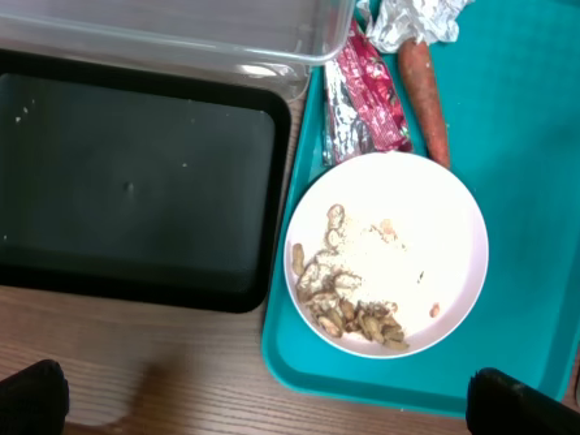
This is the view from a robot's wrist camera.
**In the camera image, does the silvery wrapper at (419, 20) fail to be on the gripper's right?**
No.

**When laying out callouts, which side of the silvery wrapper at (419, 20), left or right, is farther from the gripper?**
Right.

**To set a cup down right next to the teal tray at (541, 67), which side of the image should it go on, left or right?**
Right.

